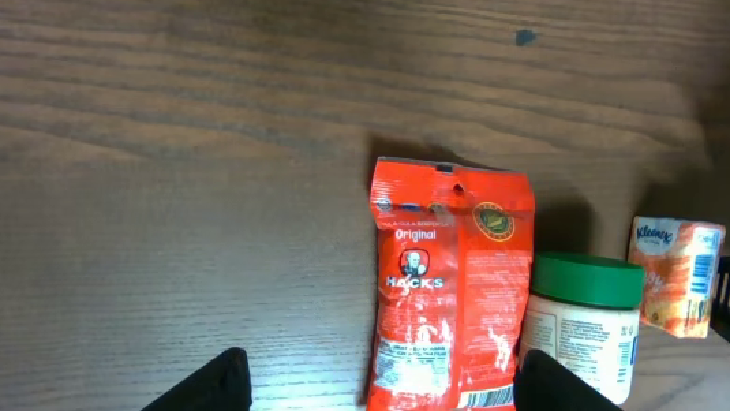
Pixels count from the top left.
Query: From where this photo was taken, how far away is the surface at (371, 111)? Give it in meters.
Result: 0.276 m or so.
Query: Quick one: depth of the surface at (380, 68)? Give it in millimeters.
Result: Approximately 276 mm.
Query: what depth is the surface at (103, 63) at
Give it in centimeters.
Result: Maybe 24.6 cm.
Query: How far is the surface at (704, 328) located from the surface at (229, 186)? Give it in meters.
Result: Approximately 0.306 m.
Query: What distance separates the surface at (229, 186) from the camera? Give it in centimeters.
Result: 26.2 cm or so.
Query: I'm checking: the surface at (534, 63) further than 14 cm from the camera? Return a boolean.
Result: true
